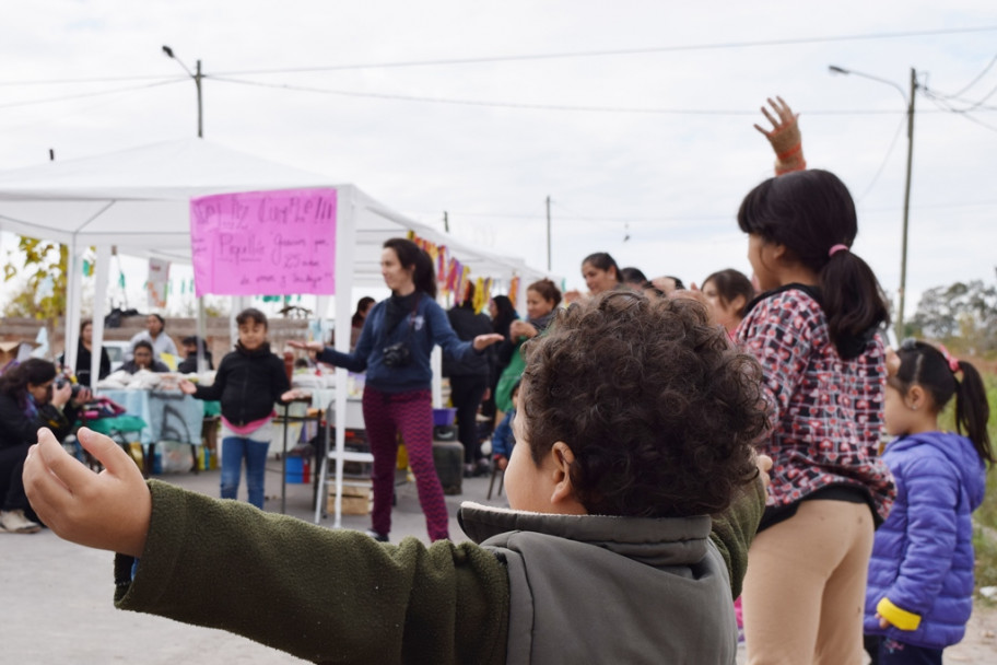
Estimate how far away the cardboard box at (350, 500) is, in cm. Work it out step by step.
Edges: (325, 499), (372, 499)
Real span ≈ 37.6 cm
Span in the image = 372 - 325 = 47 px
Focal length ≈ 940 px
Distance = focal length * real span / span in the image = 940 * 37.6 / 47 = 752.0 cm
